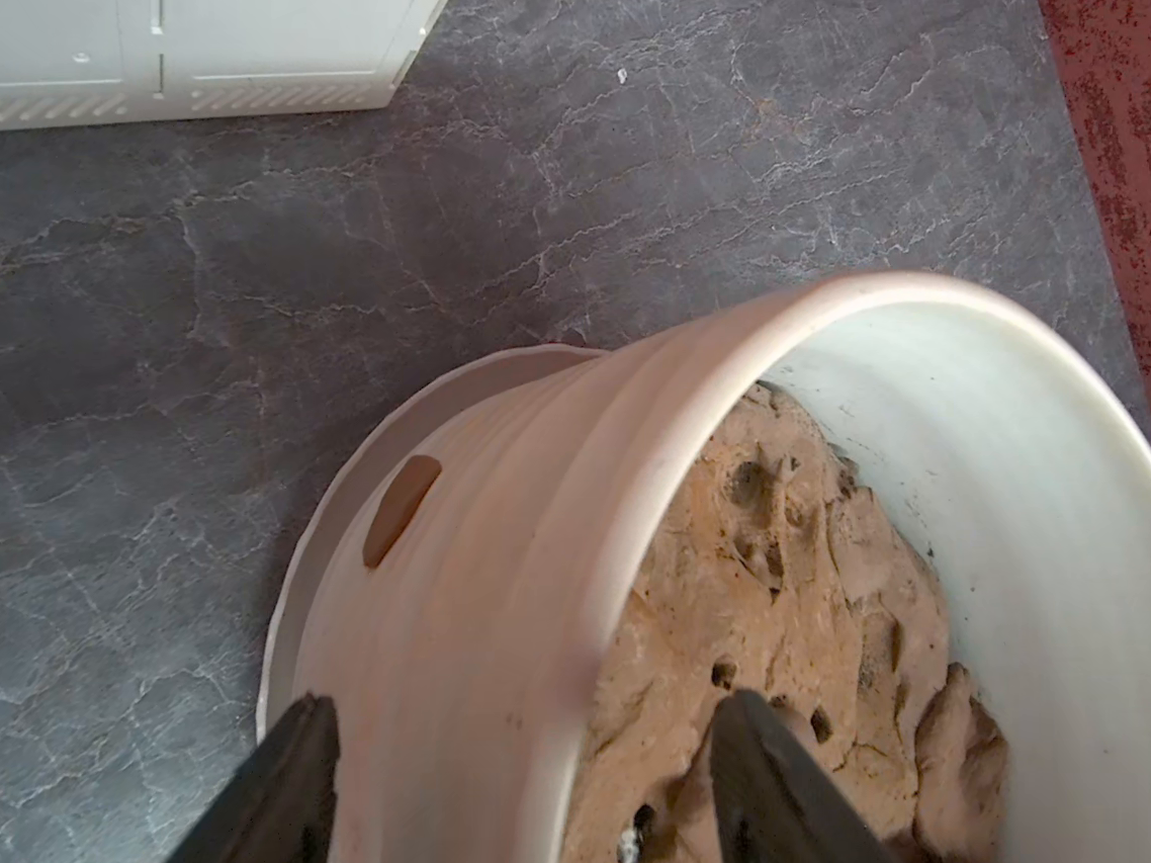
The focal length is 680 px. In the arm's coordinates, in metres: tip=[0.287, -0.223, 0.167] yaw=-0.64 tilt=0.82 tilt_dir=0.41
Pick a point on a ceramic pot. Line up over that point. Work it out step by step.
Ceramic pot: at (428, 548)
Spot straight below the gripper: (526, 725)
Gap right in the image: about 0.001 m
Gap up in the image: about 0.021 m
Image right, in the arm's axes = (cos(yaw), sin(yaw)) = (cos(-0.64), sin(-0.64)) = (0.802, -0.597)
Image up, in the arm's axes = (-sin(yaw), cos(yaw)) = (0.597, 0.802)
Move = gap right * image right + gap up * image up = 0.001 * (0.802, -0.597) + 0.021 * (0.597, 0.802) = (0.013, 0.016) m
Goal = tip + move = (0.287, -0.223) + (0.013, 0.016) = (0.300, -0.207) m
Distance to move = sqrt(0.013^2 + 0.016^2) = 0.021 m
Lined up already (within 0.02 m)? 0.021 >= 0.02, so no
